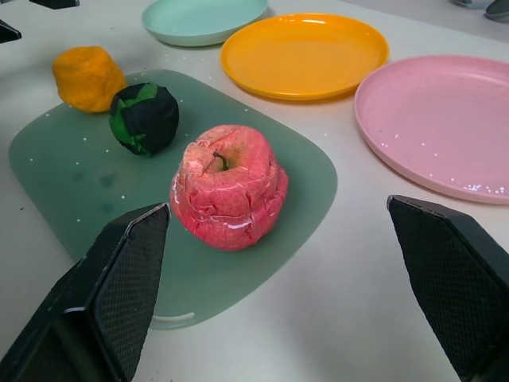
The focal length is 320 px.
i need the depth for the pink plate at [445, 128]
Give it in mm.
283 mm
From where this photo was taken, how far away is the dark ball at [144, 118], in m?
0.26 m
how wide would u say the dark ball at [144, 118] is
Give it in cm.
6 cm
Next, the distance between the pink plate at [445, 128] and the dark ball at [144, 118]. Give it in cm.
27 cm
